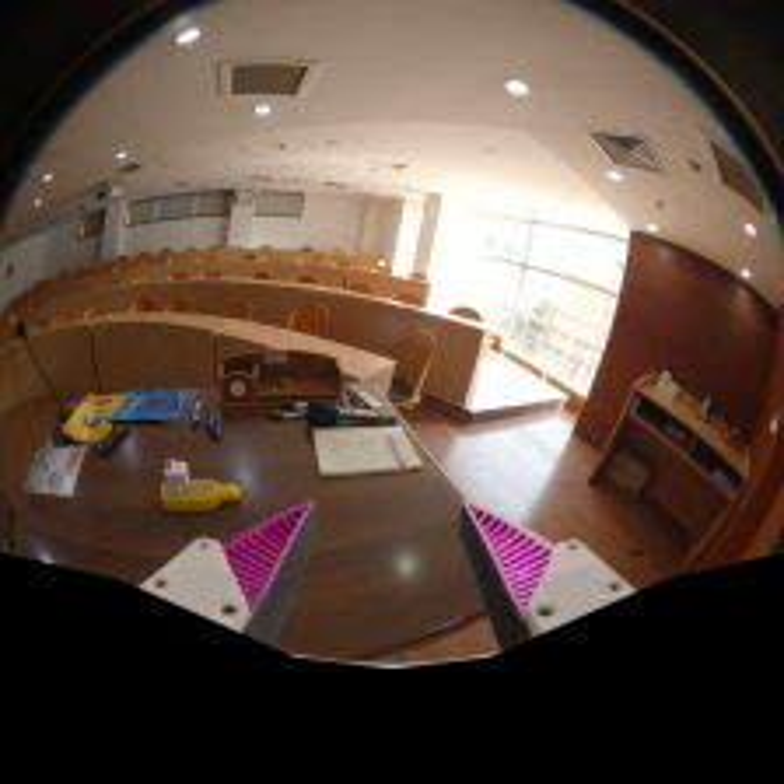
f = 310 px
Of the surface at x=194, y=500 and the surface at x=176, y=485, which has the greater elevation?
surface at x=176, y=485
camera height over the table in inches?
19.5
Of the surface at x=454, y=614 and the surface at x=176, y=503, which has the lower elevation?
surface at x=454, y=614
